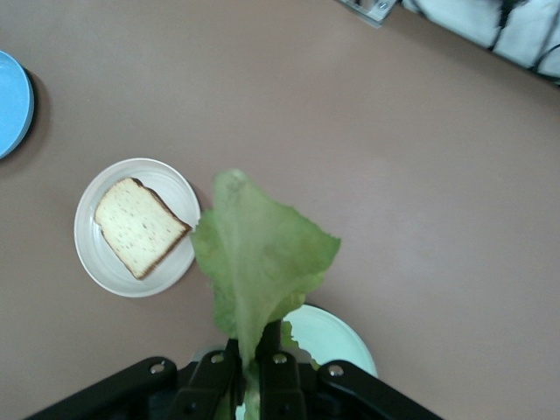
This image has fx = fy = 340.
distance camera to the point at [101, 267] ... 49.5 centimeters
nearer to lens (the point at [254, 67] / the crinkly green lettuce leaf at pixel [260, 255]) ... the crinkly green lettuce leaf at pixel [260, 255]
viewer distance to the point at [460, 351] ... 41.9 centimeters
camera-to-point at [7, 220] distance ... 54.7 centimeters
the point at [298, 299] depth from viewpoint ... 14.9 centimeters
